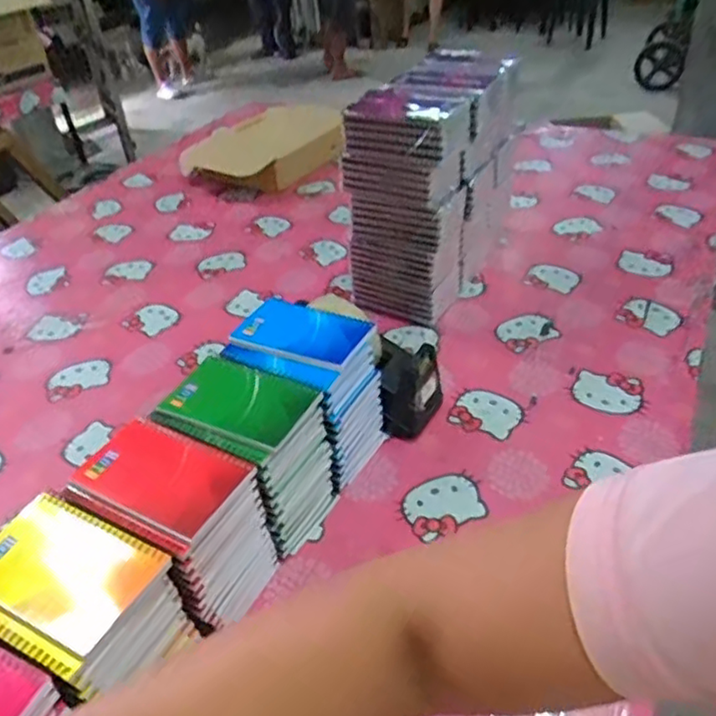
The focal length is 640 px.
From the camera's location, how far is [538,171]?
4.195 feet

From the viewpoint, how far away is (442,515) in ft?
2.09

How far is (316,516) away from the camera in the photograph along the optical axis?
0.64 meters

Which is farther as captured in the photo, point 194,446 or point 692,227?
point 692,227

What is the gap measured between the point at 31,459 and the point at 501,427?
544mm

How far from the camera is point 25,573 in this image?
1.482ft

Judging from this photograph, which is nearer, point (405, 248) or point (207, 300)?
point (405, 248)

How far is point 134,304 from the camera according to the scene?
3.217ft

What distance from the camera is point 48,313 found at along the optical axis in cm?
98.1

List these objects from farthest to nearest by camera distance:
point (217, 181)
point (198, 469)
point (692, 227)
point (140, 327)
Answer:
point (217, 181)
point (692, 227)
point (140, 327)
point (198, 469)

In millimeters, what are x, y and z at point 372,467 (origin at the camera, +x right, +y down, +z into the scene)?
(16, 120, 694)

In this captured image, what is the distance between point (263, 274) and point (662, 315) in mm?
596

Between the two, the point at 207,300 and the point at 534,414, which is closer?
the point at 534,414

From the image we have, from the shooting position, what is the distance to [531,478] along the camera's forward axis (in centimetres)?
67.2

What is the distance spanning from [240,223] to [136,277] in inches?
9.10

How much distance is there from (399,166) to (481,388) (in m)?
0.28

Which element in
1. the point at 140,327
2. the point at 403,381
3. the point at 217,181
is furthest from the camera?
the point at 217,181

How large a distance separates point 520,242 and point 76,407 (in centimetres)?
72.3

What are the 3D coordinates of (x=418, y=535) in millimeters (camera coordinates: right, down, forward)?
(59, 173, 621)

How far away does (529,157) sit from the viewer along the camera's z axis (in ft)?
4.32

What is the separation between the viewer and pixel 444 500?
651 millimetres

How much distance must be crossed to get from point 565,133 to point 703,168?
299 mm

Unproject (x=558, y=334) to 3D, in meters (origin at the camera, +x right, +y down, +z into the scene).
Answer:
(0.271, -0.032, 0.863)
